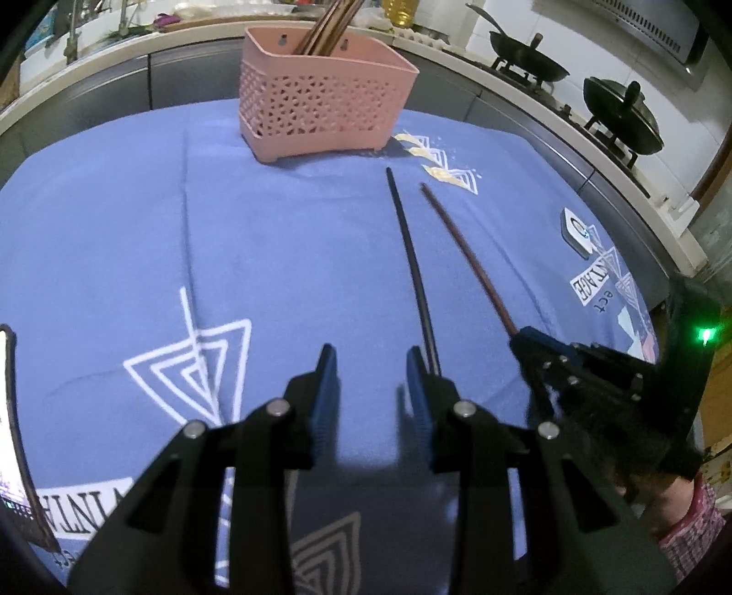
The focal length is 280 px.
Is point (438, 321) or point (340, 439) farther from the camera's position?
point (438, 321)

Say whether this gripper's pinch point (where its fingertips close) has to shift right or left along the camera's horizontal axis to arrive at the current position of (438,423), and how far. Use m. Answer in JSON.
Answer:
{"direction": "right", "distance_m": 0.020}

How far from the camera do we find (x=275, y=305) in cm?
16.1

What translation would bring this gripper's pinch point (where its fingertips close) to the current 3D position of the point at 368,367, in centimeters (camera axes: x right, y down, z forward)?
(-0.1, 1.0, 2.8)

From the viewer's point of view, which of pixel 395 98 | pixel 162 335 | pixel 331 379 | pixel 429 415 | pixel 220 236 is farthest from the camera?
pixel 395 98

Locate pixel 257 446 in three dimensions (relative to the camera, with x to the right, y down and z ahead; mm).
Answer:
(-29, 40, 60)

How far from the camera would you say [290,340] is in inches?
6.02

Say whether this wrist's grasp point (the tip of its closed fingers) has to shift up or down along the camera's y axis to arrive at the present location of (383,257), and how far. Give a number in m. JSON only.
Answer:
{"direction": "up", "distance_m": 0.058}

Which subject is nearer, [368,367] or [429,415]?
[429,415]

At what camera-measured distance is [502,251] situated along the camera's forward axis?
0.258 meters

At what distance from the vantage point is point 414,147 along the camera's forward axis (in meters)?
0.330

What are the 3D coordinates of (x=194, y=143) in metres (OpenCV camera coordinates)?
(-0.182, -0.151, 0.221)

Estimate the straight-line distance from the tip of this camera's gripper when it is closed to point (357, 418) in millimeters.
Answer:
37

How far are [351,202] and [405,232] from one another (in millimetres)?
52

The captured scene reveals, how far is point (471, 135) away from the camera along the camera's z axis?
1.468 ft

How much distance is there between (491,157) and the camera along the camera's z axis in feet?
1.334

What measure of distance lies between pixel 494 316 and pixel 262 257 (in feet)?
0.584

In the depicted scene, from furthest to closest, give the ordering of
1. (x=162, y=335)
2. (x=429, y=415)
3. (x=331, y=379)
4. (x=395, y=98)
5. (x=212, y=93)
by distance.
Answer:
(x=212, y=93) → (x=395, y=98) → (x=162, y=335) → (x=331, y=379) → (x=429, y=415)

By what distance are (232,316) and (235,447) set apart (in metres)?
0.098

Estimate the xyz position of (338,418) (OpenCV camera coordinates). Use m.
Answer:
(-0.017, 0.069, 0.139)

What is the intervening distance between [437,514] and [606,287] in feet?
1.259

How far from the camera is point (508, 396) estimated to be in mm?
174

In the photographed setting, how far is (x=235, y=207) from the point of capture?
7.48 inches

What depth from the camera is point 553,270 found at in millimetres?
279

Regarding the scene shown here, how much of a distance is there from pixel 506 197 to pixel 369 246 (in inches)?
9.40

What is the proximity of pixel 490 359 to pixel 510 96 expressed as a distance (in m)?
0.701
